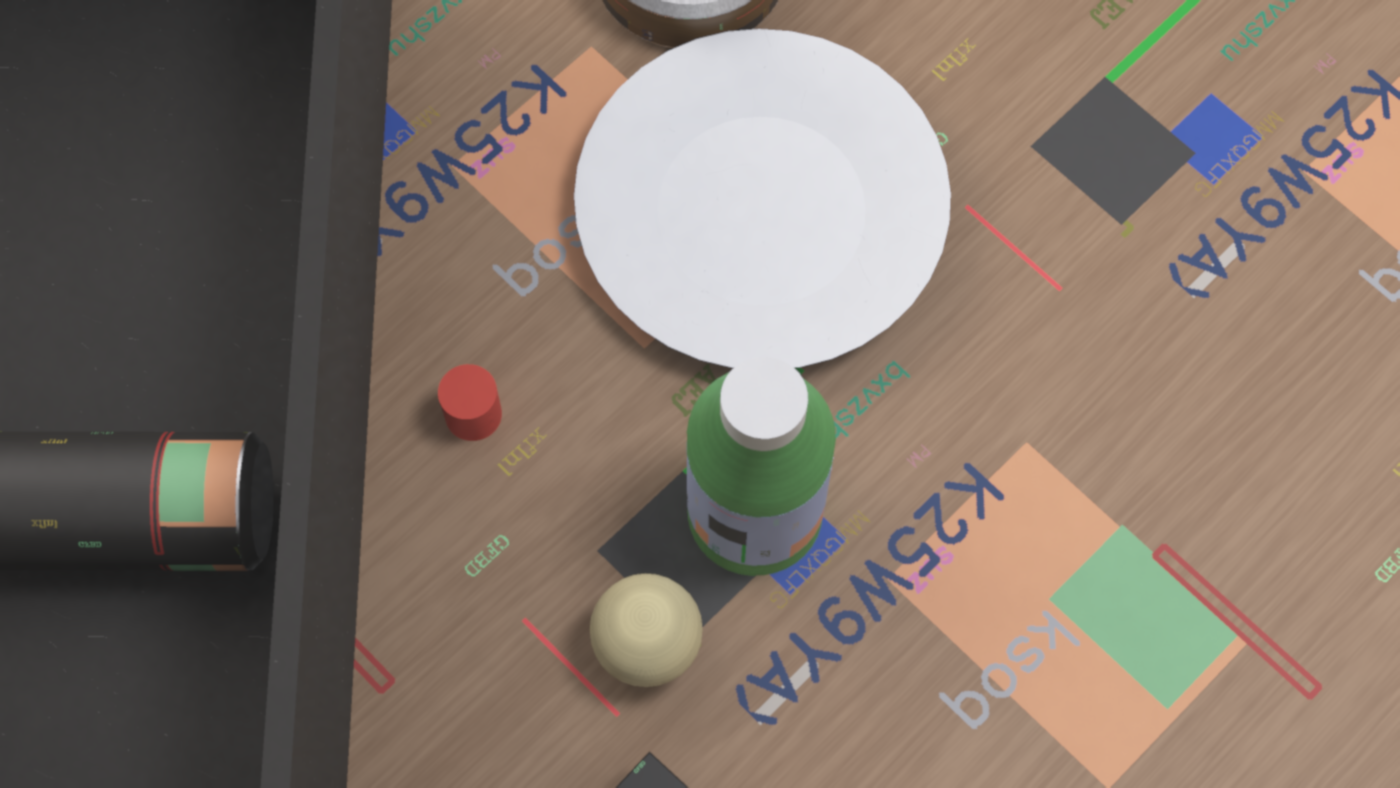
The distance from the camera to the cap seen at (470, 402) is 0.888 m.
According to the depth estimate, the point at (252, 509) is 0.851 m from the camera.
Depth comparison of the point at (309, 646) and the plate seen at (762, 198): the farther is the plate seen at (762, 198).
